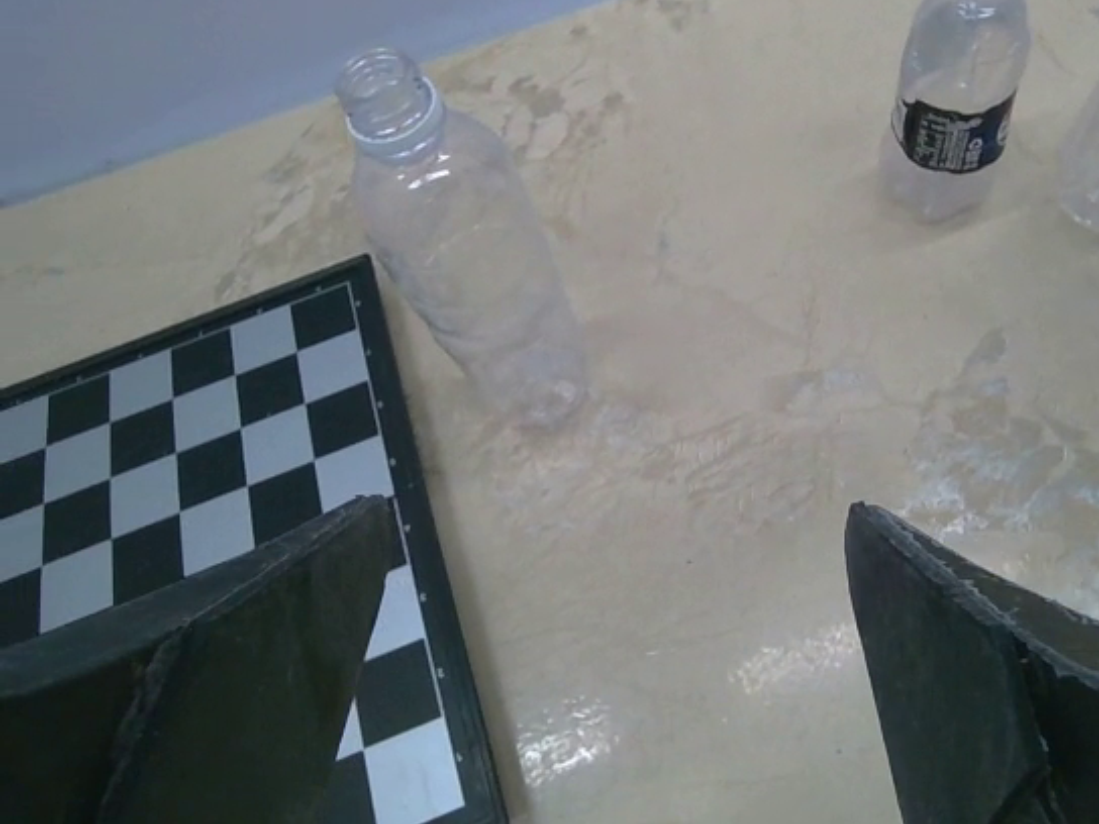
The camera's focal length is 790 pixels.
How wide should I open the fingers to get around the bottle seen at [437, 192]? Answer: approximately 6 cm
Need to know the nearer one: the black-and-white checkerboard seen at [158, 459] or the bottle seen at [437, 192]. Answer: the bottle
